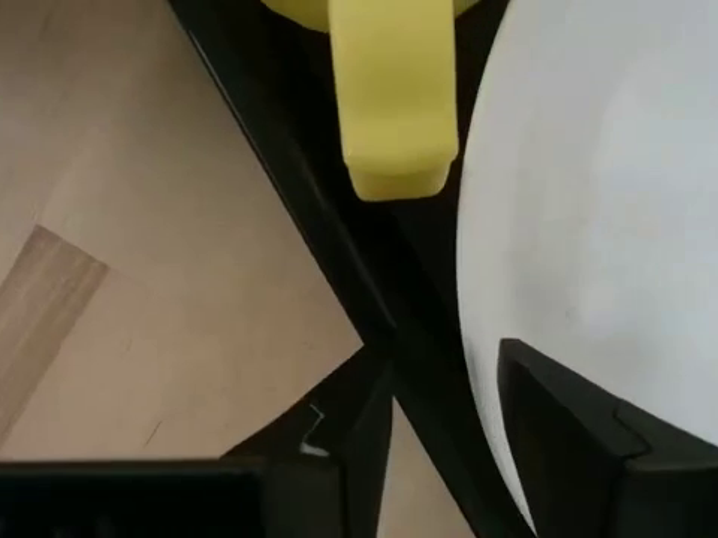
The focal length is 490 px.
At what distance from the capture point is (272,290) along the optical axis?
0.14 metres

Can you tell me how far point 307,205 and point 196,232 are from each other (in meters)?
0.04

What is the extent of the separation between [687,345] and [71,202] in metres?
0.18

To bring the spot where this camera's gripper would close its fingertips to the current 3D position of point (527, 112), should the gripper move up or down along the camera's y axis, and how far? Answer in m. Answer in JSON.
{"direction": "up", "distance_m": 0.058}

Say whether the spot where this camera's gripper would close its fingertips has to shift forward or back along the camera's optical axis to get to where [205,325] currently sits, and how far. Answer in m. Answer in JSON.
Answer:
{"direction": "forward", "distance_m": 0.038}

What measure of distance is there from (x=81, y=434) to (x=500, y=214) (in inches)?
5.27

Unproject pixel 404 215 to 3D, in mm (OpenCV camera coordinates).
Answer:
(13, -14, 132)

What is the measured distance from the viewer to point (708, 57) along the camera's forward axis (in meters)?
0.12

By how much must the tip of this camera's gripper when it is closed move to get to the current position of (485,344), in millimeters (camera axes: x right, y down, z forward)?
(12, -1, 13)

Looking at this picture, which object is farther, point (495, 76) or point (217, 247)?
point (217, 247)

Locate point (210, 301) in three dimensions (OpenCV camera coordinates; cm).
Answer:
(-4.3, 0.9, 14.6)

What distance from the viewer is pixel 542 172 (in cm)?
11.9

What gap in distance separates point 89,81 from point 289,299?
83 millimetres

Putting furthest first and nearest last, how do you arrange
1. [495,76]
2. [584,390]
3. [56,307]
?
[56,307] → [495,76] → [584,390]

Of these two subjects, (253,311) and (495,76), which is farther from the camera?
(253,311)

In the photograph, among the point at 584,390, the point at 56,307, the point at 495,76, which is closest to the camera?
the point at 584,390

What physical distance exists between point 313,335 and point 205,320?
0.104 ft

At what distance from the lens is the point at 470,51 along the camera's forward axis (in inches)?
5.06

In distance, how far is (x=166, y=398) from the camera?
0.15m

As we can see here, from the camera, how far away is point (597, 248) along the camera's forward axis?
0.13 meters

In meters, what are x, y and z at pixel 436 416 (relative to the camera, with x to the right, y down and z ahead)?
(0.020, 0.038, 0.124)

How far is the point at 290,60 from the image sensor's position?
0.410ft

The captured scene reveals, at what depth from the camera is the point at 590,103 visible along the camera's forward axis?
11.8 centimetres

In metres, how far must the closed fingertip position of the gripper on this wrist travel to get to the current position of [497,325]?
0.02

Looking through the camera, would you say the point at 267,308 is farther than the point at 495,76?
Yes

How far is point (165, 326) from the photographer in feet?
0.48

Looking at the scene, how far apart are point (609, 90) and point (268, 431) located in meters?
0.11
